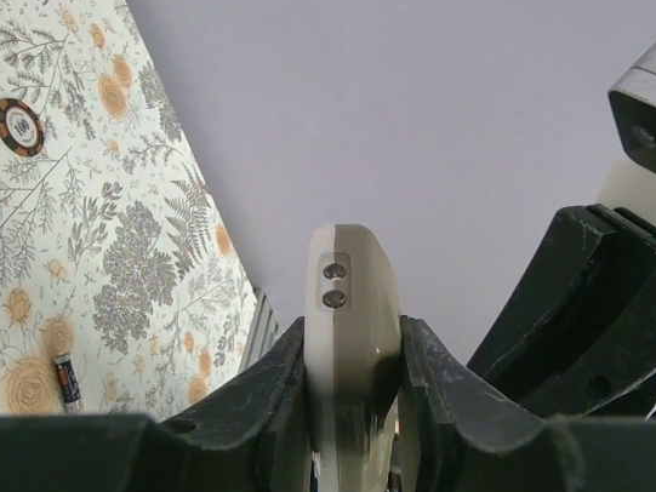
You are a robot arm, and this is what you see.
Would point (104, 175) be farther from the viewpoint than point (474, 39)? (yes/no)
No.

How far away does point (628, 144) sit from the point where this was shot?
18 cm from the camera.

Could you check if point (7, 15) is closer to the camera than 30 cm? (yes/no)
No.

Work out how far point (203, 324) is from point (614, 265).
~49 cm

How far is point (76, 0) from me, looking through this camera?
Around 48 cm.

Estimate, in the real 3D scene, the distance from point (76, 0) to point (628, 144).
About 48 cm, straight-line.

